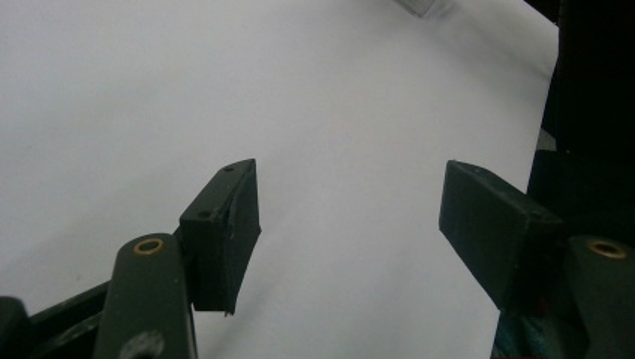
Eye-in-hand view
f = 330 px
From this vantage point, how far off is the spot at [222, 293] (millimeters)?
about 75 mm

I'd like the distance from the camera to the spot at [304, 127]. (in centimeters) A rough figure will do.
about 21 cm

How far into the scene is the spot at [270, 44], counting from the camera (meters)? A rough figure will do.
about 0.24 m

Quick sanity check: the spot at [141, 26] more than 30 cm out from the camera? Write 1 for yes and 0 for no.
0

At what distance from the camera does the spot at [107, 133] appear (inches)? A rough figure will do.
about 6 in

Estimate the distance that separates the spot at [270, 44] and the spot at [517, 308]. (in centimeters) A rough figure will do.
about 22 cm

